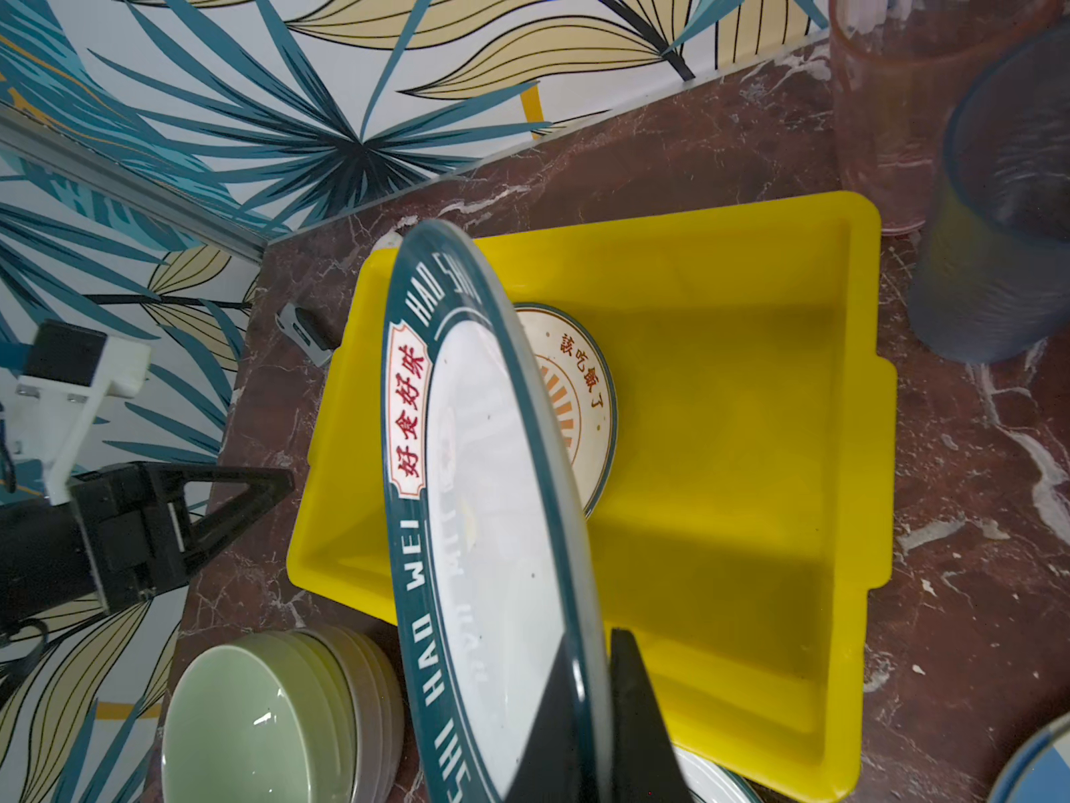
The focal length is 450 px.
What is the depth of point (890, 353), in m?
0.280
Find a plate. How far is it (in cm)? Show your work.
Location: (568, 355)
Endpoints: (550, 307), (608, 475)
Apparent size = sqrt((608 - 550)**2 + (475 - 307)**2) = 178 px
Actual size ~ 13.6 cm
Distance from the camera = focal length * actual size / apparent size = 450 * 13.6 / 178 = 34.4 cm
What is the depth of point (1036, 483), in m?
0.238
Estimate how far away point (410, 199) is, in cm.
53.2
